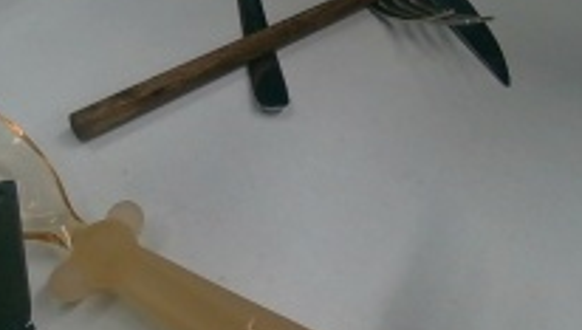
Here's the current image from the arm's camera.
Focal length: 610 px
**How far is point (365, 133) located from point (43, 260)?
A: 20.8 cm B: 9.5 cm C: 4.4 cm**
B: 9.5 cm

**How far away does point (430, 162) sit from the point where this was shot?
A: 18.0 cm B: 39.1 cm C: 84.9 cm D: 184.4 cm**
A: 18.0 cm

**how far away is point (69, 133) from point (430, 162)
A: 10.2 cm B: 6.7 cm C: 15.5 cm D: 4.4 cm**
A: 10.2 cm

**Can you tell how far point (43, 260) is from the camera?
A: 28.4 cm B: 13.9 cm**
B: 13.9 cm

**What's the depth of point (69, 133) in this frame?
A: 16.3 cm B: 35.6 cm**
A: 16.3 cm

**Could you estimate how far point (153, 145) is from the camera?
A: 29.2 cm B: 16.6 cm**
B: 16.6 cm

**Kindly provide the distance between point (153, 145) and point (419, 218).
A: 11.3 cm B: 7.5 cm**
B: 7.5 cm

**Looking at this photo, what's the depth of point (495, 148)?
A: 18.8 cm B: 40.2 cm**
A: 18.8 cm

